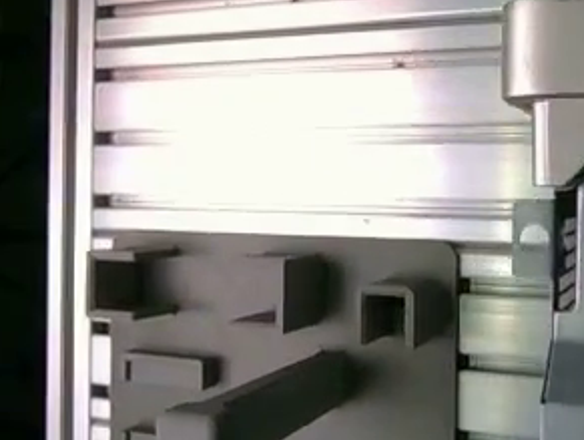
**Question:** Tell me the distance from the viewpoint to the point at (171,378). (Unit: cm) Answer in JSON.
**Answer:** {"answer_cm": 40.7}

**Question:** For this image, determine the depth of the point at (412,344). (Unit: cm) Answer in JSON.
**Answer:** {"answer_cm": 33.6}

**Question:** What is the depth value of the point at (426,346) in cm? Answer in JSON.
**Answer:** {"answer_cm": 36.7}

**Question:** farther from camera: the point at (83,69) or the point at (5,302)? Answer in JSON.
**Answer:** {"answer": "point at (5,302)"}

